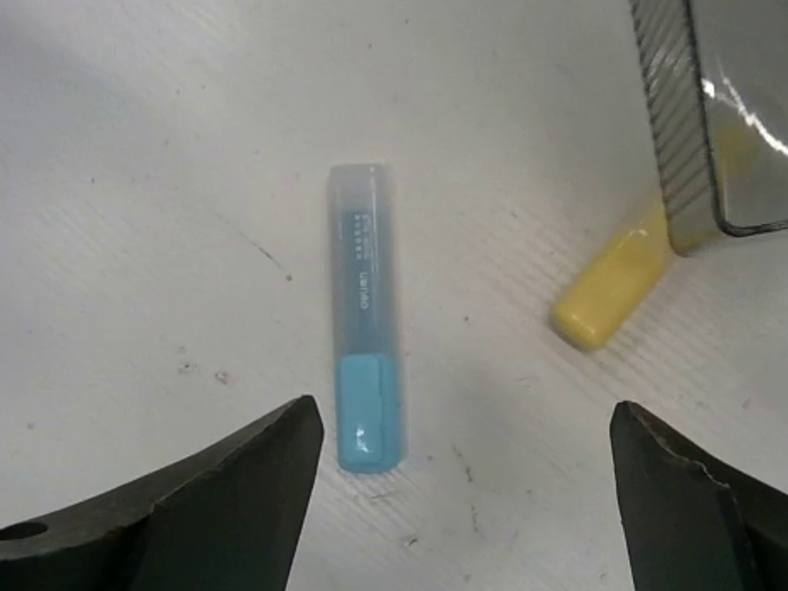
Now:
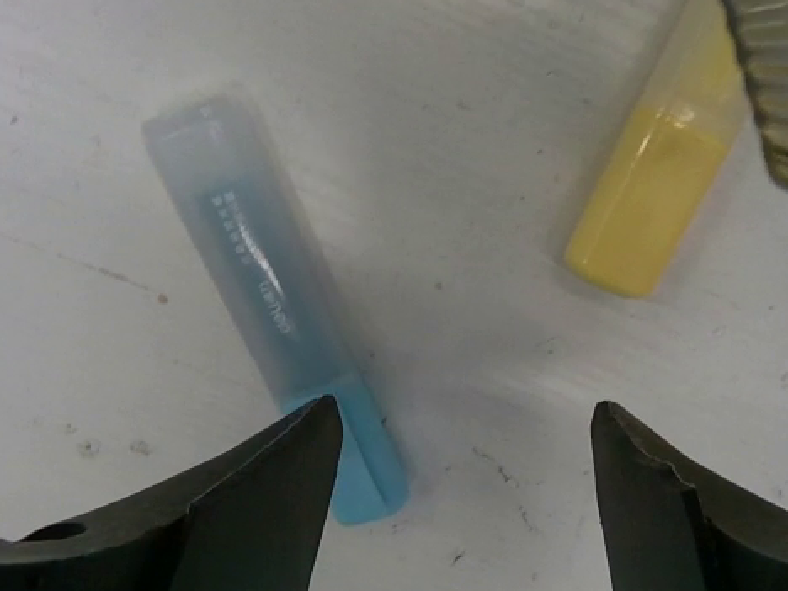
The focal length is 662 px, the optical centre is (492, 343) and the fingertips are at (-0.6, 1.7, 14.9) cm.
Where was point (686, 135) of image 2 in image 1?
[643, 249]
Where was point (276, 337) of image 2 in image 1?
[356, 312]
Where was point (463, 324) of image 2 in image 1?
[475, 349]
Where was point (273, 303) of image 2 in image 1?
[364, 287]
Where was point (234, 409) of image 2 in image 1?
[301, 365]
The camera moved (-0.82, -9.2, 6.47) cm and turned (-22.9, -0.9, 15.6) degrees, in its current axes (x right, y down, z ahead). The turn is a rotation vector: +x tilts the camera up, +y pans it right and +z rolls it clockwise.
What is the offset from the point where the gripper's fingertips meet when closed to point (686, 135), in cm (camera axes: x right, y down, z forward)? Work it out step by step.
Match in image 1: (643, 249)
Lens distortion: small
With the camera's turn undone = (643, 249) rotated by (22.9, 0.9, -15.6) degrees = (604, -101)
Parallax in y = -101 - 135 = -236 px
Pixels from centre = -101 - 343 = -444 px
Depth = (focal length × move down - pixels from centre × move ahead) / parallax = (662 × (-9.2) - (-444) × 6.47) / (-236) = (-6090.4 - (-2872.68)) / (-236) = -3217.72 / (-236) = 13.6 cm
Right of the camera = (x - centre x) × depth / focal length = (686 - 492) × 13.6 / 662 = 4.0 cm
Down from the camera = (y - centre y) × depth / focal length = (135 - 343) × 13.6 / 662 = -4.3 cm
Offset = (right, down, depth) - fingertips = (4.0, -4.3, 13.6) - (-0.6, 1.7, 14.9) = (4.6, -6.0, -1.3) cm
Between the fingers? no
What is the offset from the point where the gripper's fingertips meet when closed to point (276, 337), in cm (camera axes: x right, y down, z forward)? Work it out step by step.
Match in image 1: (356, 312)
Lens distortion: small
With the camera's turn undone = (356, 312) rotated by (22.9, 0.9, -15.6) degrees = (313, 73)
Parallax in y = 73 - 337 = -264 px
Pixels from centre = 73 - 343 = -270 px
Depth = (focal length × move down - pixels from centre × move ahead) / parallax = (662 × (-9.2) - (-270) × 6.47) / (-264) = (-6090.4 - (-1746.9)) / (-264) = -4343.5 / (-264) = 16.5 cm
Right of the camera = (x - centre x) × depth / focal length = (276 - 492) × 16.5 / 662 = -5.4 cm
Down from the camera = (y - centre y) × depth / focal length = (337 - 343) × 16.5 / 662 = -0.1 cm
Offset = (right, down, depth) - fingertips = (-5.4, -0.1, 16.5) - (-0.6, 1.7, 14.9) = (-4.8, -1.8, 1.6) cm
Between the fingers? no
